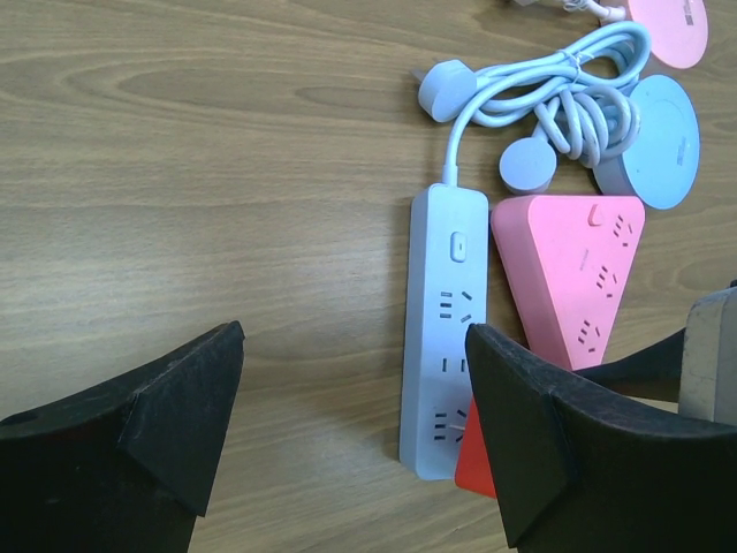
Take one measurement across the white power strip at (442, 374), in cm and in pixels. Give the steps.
Real size ≈ 17.1 cm
Edges: (437, 479), (452, 186)
Apparent size = √((452 - 437)² + (479 - 186)²) = 293 px
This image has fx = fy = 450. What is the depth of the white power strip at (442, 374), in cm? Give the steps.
Distance from the camera = focal length × real size / apparent size = 450 × 17.1 / 293 = 26.3 cm
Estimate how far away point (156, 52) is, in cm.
24.4
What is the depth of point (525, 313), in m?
0.298
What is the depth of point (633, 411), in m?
0.076
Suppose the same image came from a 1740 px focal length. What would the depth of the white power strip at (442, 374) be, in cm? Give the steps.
Distance from the camera = focal length × real size / apparent size = 1740 × 17.1 / 293 = 101.5 cm
